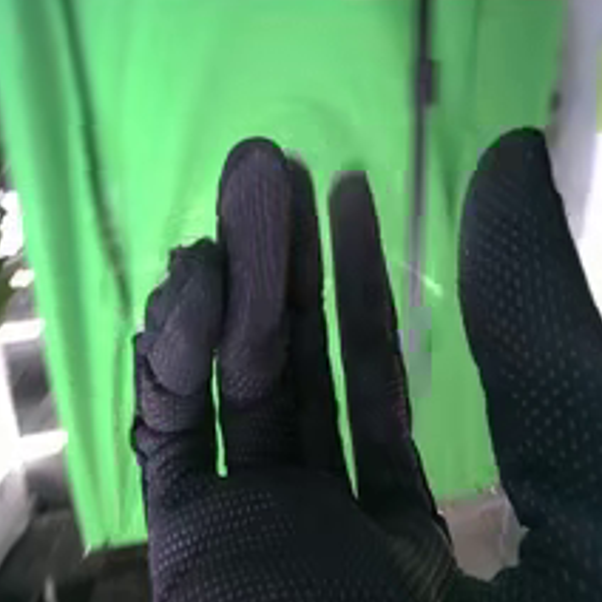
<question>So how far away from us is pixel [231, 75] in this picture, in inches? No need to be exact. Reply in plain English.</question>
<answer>The estimated depth of pixel [231, 75] from the camera is 44 in.</answer>
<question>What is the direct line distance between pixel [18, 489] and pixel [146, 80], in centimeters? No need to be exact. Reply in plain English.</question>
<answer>As the crow flies, pixel [18, 489] to pixel [146, 80] is 347 cm.</answer>
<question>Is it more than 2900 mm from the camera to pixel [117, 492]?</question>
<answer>no</answer>
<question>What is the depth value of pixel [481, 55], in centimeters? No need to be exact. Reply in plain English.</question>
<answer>Looking through the camera, pixel [481, 55] is about 121 cm away.</answer>
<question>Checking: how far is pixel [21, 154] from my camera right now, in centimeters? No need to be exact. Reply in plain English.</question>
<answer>Seen from the camera, pixel [21, 154] lies at a depth of 107 cm.</answer>
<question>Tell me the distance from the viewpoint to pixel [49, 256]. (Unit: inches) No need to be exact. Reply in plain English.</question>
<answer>Relative to the camera, pixel [49, 256] sits at a depth of 45 in.</answer>
